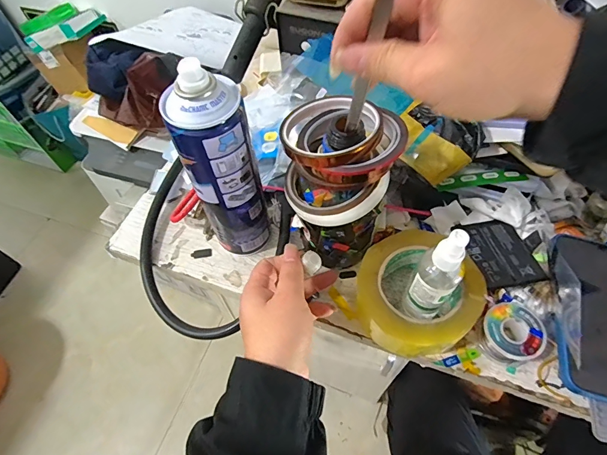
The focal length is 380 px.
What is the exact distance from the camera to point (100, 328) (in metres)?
1.182

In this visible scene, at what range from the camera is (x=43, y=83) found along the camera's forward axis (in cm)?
133.1

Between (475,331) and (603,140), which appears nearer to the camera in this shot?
(603,140)

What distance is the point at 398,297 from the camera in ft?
1.333

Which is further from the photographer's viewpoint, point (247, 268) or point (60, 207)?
point (60, 207)

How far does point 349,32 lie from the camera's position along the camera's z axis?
21.6 centimetres

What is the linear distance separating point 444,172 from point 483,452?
1.486 ft

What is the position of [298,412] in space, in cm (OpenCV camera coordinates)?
(-0.3, 13.1, 26.7)

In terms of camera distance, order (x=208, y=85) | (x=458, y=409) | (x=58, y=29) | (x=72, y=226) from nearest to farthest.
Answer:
(x=208, y=85) → (x=458, y=409) → (x=58, y=29) → (x=72, y=226)

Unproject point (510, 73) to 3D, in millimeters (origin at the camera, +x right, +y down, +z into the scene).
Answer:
(96, -71, 172)

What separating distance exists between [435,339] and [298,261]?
142mm

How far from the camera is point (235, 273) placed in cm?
43.2

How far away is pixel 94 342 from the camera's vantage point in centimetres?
115.1

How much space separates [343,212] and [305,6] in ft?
1.045

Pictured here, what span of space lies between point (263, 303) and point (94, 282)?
1178 mm

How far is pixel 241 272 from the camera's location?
1.419 feet

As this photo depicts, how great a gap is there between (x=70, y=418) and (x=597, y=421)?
3.948ft

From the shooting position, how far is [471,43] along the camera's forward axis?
173 mm

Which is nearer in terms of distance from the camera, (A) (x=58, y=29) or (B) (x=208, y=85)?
(B) (x=208, y=85)

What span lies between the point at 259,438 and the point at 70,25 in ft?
3.899

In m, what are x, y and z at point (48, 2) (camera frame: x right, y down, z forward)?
(-0.751, -0.664, 1.120)

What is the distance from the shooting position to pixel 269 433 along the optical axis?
0.819ft

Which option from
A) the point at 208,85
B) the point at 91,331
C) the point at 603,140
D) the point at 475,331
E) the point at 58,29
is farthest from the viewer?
the point at 91,331
